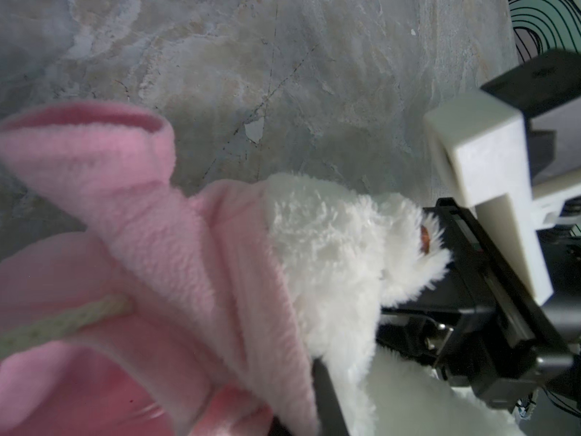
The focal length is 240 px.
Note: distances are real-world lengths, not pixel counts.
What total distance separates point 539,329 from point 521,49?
652 mm

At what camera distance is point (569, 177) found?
0.255 feet

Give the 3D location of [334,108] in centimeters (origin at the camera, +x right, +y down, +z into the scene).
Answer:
(4.2, -9.5, 23.0)

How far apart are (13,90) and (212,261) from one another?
14.6 cm

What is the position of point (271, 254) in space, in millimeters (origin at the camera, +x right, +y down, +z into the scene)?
(-6, 11, 80)

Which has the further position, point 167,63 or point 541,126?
point 167,63

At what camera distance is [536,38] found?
0.463 m

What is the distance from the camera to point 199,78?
0.175 m

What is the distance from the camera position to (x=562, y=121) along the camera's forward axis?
2.70 inches

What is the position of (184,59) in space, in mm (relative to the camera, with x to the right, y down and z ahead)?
(-71, -100, 172)

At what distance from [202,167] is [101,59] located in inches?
3.00

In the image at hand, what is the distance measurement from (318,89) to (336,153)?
55mm

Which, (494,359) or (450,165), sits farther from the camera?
(494,359)

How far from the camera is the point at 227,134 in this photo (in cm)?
18.2

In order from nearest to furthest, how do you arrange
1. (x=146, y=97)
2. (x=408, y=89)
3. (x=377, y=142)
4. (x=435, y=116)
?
(x=435, y=116)
(x=146, y=97)
(x=377, y=142)
(x=408, y=89)

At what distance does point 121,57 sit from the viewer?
15.5cm

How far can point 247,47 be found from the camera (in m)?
0.192

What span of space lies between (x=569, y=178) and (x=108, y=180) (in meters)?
0.146

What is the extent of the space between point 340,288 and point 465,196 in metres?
0.055

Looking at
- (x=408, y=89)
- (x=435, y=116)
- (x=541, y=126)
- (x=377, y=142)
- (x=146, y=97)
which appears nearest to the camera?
(x=541, y=126)

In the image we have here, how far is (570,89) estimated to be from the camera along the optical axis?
0.221ft

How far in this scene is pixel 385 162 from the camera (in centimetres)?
25.9

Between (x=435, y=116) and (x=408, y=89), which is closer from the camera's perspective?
(x=435, y=116)
